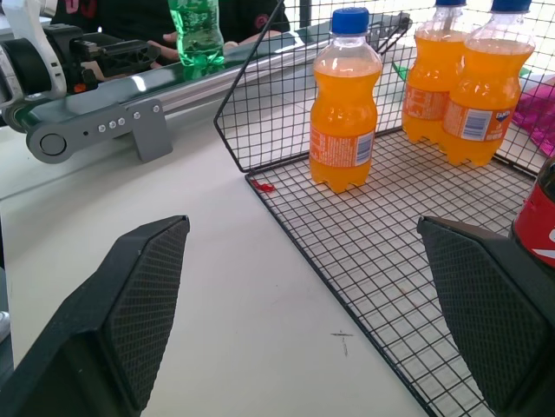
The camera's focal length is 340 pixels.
The spot at pixel column 119, row 43 and the spot at pixel column 310, row 380 differ in depth, and the closer of them is the spot at pixel column 310, row 380.
The nearer to the camera, of the spot at pixel column 35, row 57 and the spot at pixel column 196, row 52, is the spot at pixel column 35, row 57.
Checking the spot at pixel column 318, row 372 against the spot at pixel column 67, row 223, the farther from the camera turns out to be the spot at pixel column 67, row 223.
The camera sees the spot at pixel column 190, row 160 at a depth of 41.8 cm.
Measured in 3D, the distance from the spot at pixel column 196, row 52 to the spot at pixel column 67, row 223 is 29.1 cm.
From the spot at pixel column 318, row 372 to the spot at pixel column 35, row 57 it is 36.3 cm.
